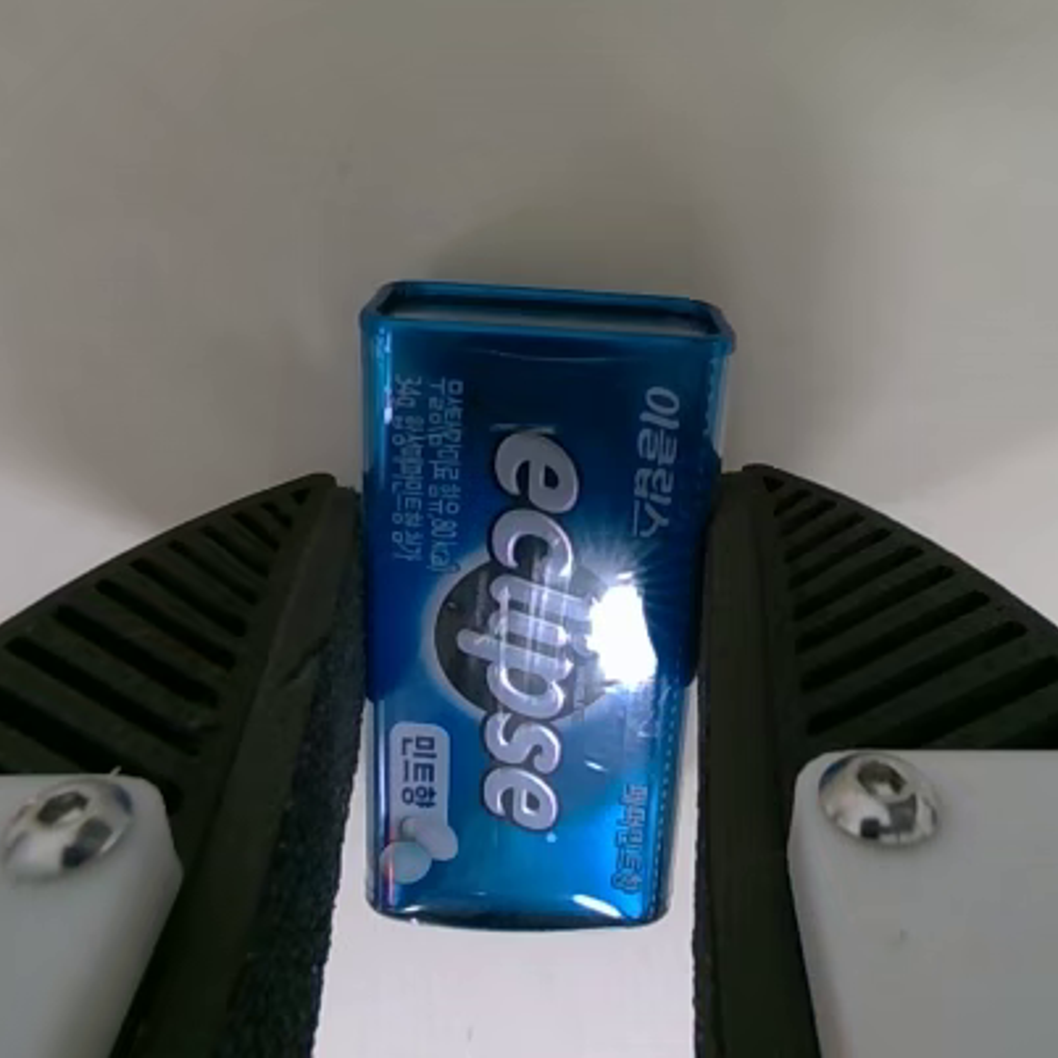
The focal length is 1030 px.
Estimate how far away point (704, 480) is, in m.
0.112
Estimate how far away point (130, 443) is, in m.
0.120
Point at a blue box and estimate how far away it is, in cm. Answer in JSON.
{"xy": [543, 425], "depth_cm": 10.9}
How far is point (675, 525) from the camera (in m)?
0.113
